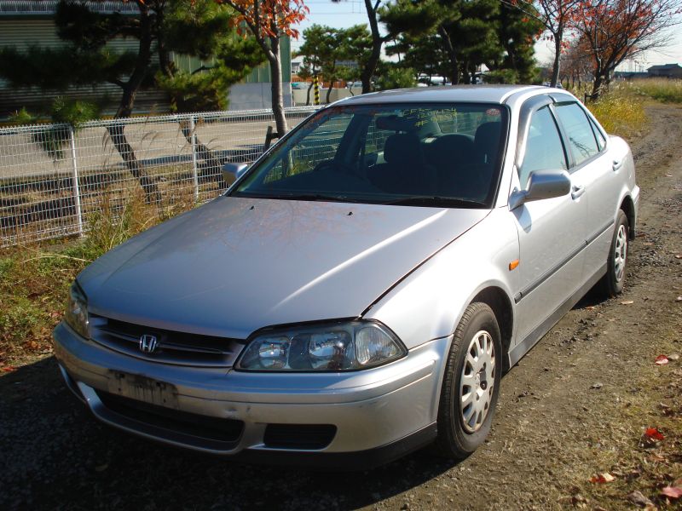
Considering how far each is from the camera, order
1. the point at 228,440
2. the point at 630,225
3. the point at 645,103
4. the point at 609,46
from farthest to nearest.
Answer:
the point at 645,103, the point at 609,46, the point at 630,225, the point at 228,440

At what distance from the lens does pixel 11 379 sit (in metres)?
4.41

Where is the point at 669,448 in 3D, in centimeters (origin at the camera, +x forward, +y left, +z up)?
(333, -152, -89)

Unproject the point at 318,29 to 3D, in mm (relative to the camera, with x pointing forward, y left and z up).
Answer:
(40125, 1260, 12623)

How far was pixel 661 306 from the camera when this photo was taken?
5.40 m

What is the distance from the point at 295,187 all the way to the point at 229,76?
8.38 metres

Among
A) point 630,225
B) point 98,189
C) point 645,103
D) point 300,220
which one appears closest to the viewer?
point 300,220

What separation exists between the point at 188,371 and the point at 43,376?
6.91 ft

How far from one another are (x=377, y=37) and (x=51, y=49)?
5.97 m

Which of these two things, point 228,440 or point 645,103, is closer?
point 228,440

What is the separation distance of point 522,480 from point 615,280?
2838mm

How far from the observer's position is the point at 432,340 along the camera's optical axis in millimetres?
2904

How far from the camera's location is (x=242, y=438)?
2.75m

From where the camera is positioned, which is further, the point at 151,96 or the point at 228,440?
the point at 151,96

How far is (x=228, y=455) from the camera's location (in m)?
2.77

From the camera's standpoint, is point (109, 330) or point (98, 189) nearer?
point (109, 330)

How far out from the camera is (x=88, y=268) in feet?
11.8

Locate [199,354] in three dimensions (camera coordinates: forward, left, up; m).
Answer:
(2.82, 0.55, -0.39)

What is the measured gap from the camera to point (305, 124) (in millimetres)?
4828

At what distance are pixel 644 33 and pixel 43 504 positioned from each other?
77.7 feet

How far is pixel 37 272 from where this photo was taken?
19.7ft

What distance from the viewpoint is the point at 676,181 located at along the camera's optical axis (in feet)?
36.5

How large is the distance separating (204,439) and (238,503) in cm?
37
